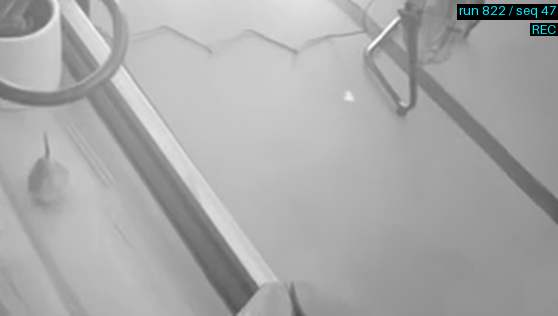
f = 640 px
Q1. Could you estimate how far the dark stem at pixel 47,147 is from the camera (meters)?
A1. 0.47

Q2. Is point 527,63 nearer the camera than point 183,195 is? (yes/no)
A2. No.

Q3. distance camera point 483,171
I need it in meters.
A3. 1.87

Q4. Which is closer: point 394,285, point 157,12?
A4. point 394,285

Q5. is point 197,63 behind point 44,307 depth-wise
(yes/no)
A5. Yes.

